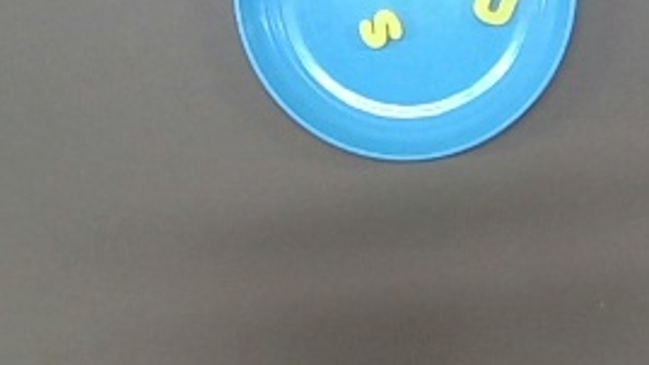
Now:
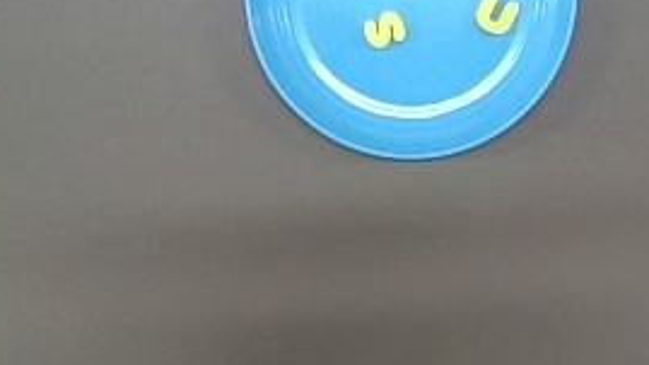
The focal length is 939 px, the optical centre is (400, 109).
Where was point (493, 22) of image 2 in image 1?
[492, 13]
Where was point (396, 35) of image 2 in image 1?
[393, 33]
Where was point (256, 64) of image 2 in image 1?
[254, 71]
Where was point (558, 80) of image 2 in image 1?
[564, 68]
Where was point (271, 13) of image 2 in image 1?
[263, 18]
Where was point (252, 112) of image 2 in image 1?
[253, 121]
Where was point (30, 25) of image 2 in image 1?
[27, 48]
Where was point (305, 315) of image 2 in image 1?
[321, 323]
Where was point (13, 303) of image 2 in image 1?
[32, 325]
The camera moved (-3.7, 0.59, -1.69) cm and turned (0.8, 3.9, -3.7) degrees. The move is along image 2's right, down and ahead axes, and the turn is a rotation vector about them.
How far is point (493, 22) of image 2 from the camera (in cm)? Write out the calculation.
In image 1: (492, 13)
Lens distortion: small
Corrected for the turn = (492, 13) rotated by (-0.8, -3.9, 3.7) degrees = (433, 31)
Parallax in x = 433 - 493 = -60 px
Pixels from centre = 433 - 400 = 33 px
Depth = (focal length · move right - pixels from centre · move ahead) / parallax = (939 · (-3.7) - 33 · (-1.69)) / (-60) = (-3474.3 - (-55.77)) / (-60) = -3418.53 / (-60) = 57.0 cm
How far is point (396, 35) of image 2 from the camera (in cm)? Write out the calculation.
In image 1: (393, 33)
Lens distortion: small
Corrected for the turn = (393, 33) rotated by (-0.8, -3.9, 3.7) degrees = (334, 44)
Parallax in x = 334 - 396 = -62 px
Pixels from centre = 334 - 400 = -66 px
Depth = (focal length · move right - pixels from centre · move ahead) / parallax = (939 · (-3.7) - (-66) · (-1.69)) / (-62) = (-3474.3 - 111.54) / (-62) = -3585.84 / (-62) = 57.8 cm
